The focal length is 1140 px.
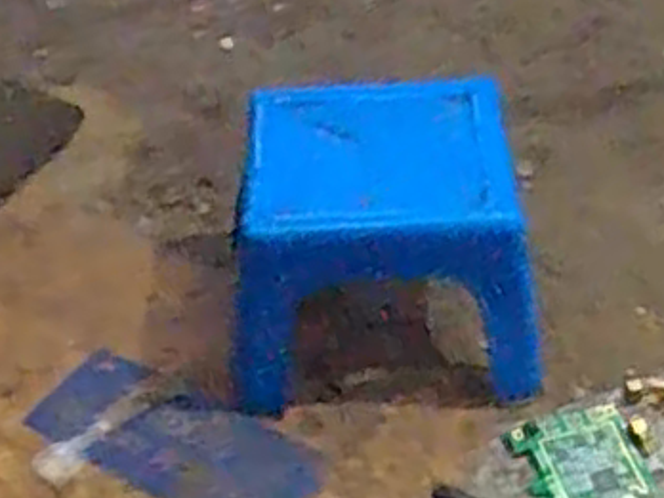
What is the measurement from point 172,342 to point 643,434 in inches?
24.75

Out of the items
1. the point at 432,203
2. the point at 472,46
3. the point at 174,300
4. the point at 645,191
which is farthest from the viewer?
the point at 472,46

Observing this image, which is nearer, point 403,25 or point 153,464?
point 153,464

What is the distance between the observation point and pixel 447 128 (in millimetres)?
1074

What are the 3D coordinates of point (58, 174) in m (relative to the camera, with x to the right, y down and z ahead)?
(-0.322, -0.087, 1.334)

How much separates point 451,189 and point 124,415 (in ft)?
1.223

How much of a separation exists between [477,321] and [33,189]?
560mm

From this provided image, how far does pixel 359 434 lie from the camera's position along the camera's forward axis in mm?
1054

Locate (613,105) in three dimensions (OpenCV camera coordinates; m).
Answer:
(0.351, -0.178, 1.417)

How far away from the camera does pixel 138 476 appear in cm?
103.2

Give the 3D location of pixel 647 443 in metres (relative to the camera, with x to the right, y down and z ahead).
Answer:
(0.165, 0.102, 0.598)

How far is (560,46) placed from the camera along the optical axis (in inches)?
58.78

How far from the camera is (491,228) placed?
1.004m

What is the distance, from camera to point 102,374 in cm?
111.8

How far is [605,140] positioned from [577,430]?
834 mm

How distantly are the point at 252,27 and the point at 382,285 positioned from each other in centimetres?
58.2

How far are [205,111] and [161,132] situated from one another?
2.34 inches

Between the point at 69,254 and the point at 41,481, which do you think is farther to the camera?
the point at 69,254

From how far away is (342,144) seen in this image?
3.561ft

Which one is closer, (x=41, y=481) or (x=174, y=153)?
(x=41, y=481)

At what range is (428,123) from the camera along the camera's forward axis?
1.084 metres

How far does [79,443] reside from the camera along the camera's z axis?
1057 mm

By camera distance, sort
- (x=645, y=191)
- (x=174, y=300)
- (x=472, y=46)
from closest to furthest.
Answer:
(x=174, y=300) < (x=645, y=191) < (x=472, y=46)
